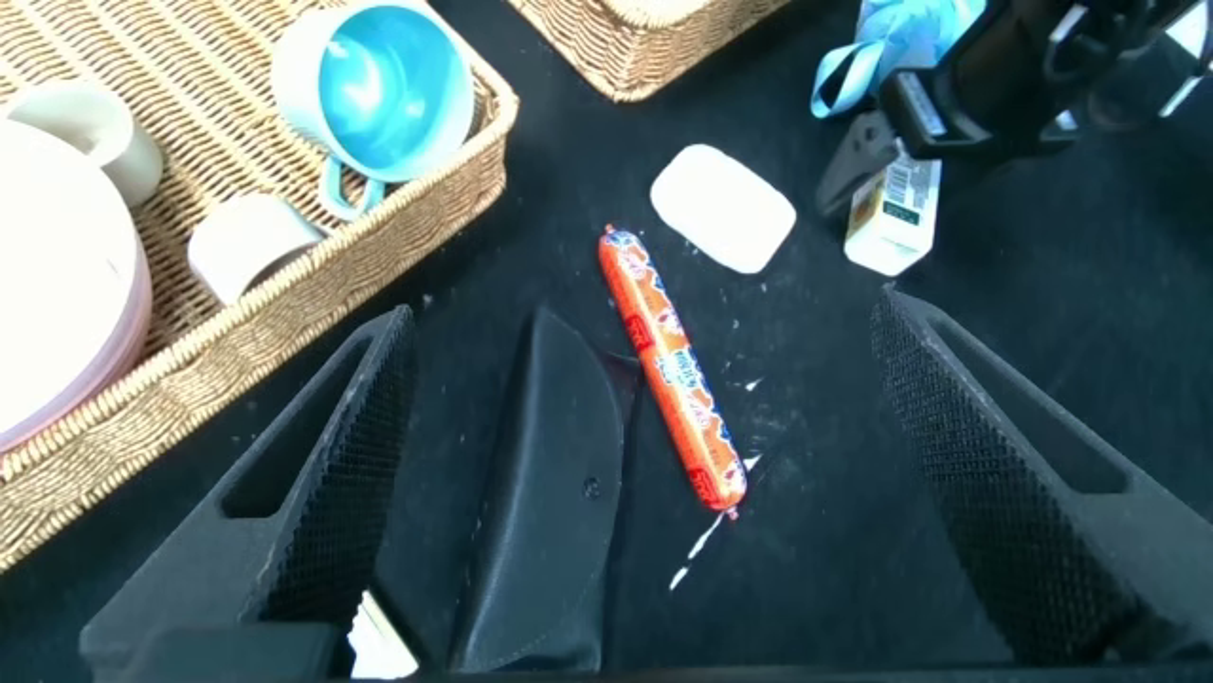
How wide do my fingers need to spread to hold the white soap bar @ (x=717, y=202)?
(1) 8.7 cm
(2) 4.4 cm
(1) 8.7 cm
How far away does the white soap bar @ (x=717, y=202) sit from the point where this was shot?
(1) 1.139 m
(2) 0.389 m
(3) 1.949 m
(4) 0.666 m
(2) 0.389 m
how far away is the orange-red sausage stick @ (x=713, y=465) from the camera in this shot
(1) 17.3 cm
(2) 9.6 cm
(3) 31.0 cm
(3) 31.0 cm
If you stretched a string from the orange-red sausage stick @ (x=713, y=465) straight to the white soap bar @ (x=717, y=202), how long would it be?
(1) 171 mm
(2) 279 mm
(1) 171 mm
